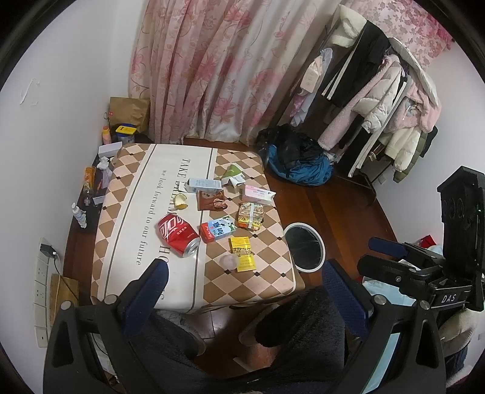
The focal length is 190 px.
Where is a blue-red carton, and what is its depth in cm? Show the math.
Position in the image: (217, 232)
Edges: (215, 219), (220, 239)
Span in pixels = sqrt((220 - 215)^2 + (239 - 219)^2) = 21 px
Physical span: about 5.5 cm
Distance from the camera = focal length * physical span / span in pixels = 190 * 5.5 / 21 = 49.8 cm
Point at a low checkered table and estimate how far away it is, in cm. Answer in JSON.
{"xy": [127, 194], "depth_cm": 48.2}
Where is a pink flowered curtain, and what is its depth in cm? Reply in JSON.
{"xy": [218, 70], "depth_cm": 94.5}
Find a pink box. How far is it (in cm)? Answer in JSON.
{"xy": [258, 195], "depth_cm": 60.4}
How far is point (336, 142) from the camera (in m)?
1.18
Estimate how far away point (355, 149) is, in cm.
118.2
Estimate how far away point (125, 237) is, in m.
0.41
